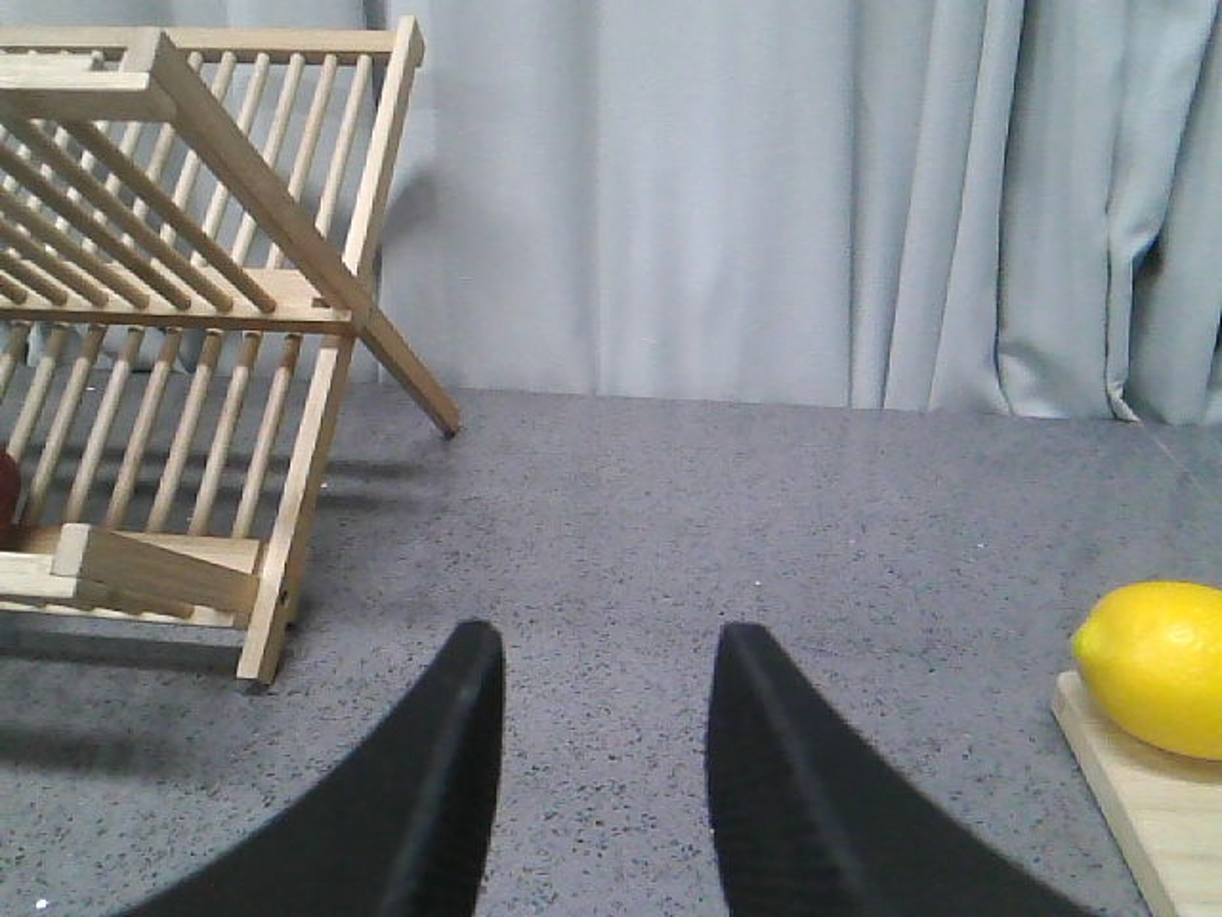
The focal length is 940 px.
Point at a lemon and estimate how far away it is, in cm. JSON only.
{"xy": [1148, 648], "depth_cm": 34.8}
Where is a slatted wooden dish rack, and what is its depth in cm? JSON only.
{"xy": [163, 214], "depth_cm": 39.1}
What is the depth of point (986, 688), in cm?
43.3
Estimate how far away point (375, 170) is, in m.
0.533
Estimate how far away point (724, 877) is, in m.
0.110
